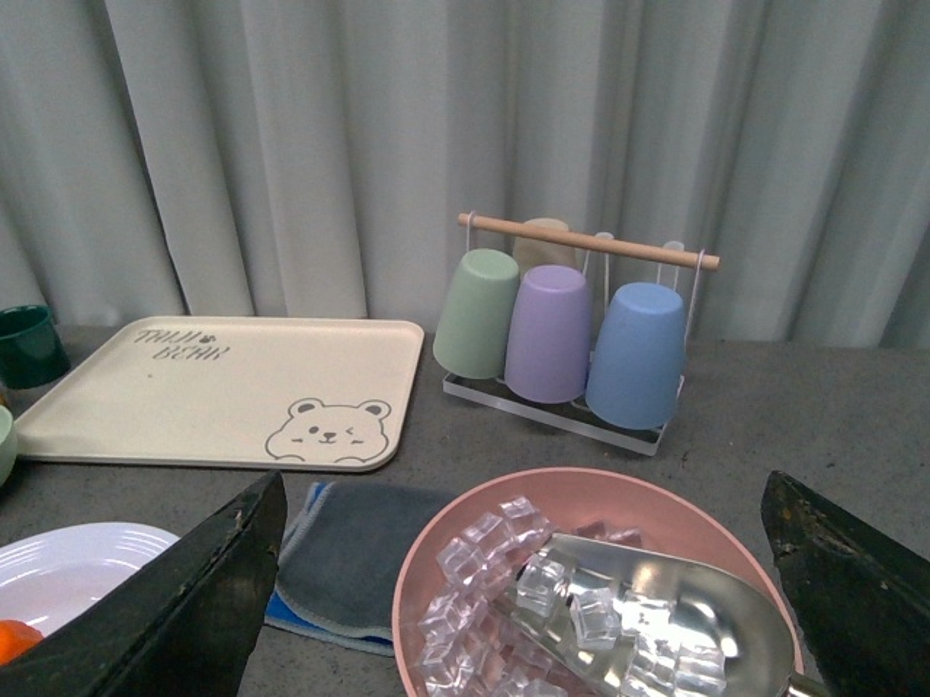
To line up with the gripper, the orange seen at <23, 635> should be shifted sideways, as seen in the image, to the right.
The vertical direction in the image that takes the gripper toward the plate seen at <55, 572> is down.
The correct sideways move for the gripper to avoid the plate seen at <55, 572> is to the right.
